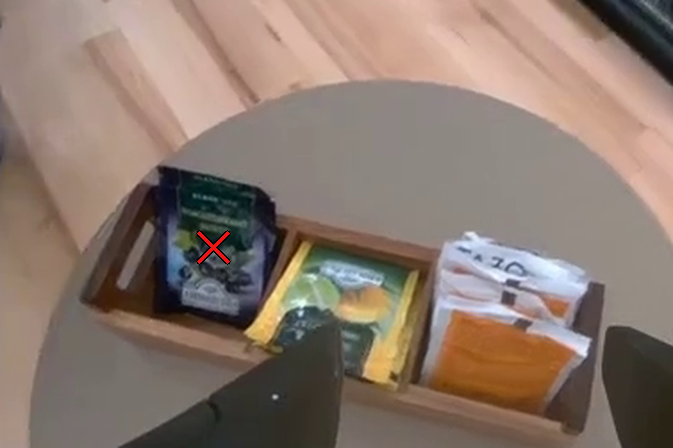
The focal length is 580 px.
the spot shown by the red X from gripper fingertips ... 9.1 inches
